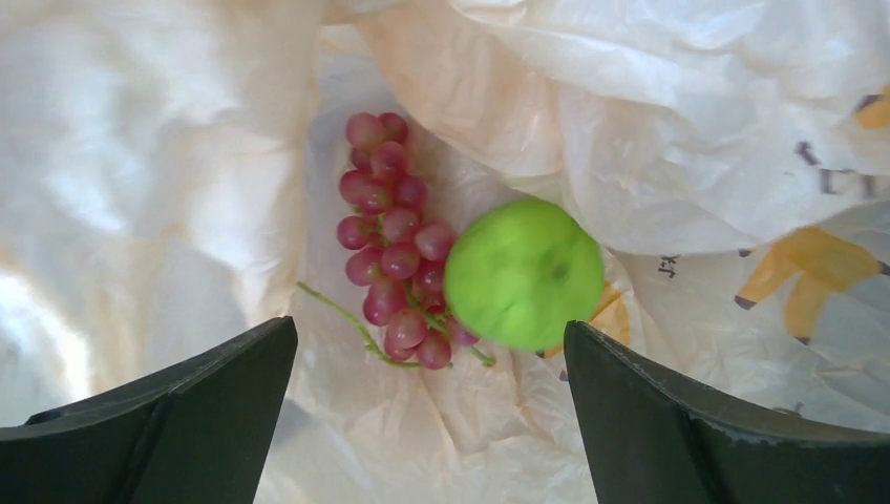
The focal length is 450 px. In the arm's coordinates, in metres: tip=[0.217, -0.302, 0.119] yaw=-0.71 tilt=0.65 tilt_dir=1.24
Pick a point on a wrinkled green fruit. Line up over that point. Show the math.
Wrinkled green fruit: at (524, 267)
Where the gripper would land: (461, 288)
Gap right in the picture ≈ 0.026 m
Gap up in the picture ≈ 0.012 m
Picture right, in the arm's axes = (cos(yaw), sin(yaw)) = (cos(-0.71), sin(-0.71)) = (0.758, -0.652)
Picture up, in the arm's axes = (-sin(yaw), cos(yaw)) = (0.652, 0.758)
Move = gap right · picture right + gap up · picture up = 0.026 · (0.758, -0.652) + 0.012 · (0.652, 0.758) = (0.028, -0.008) m
Goal = tip + move = (0.217, -0.302) + (0.028, -0.008) = (0.245, -0.310) m
Distance to move = √(0.028² + (-0.008)²) = 0.029 m
Already lined up (within 0.02 m)? 0.029 ≥ 0.02, so no
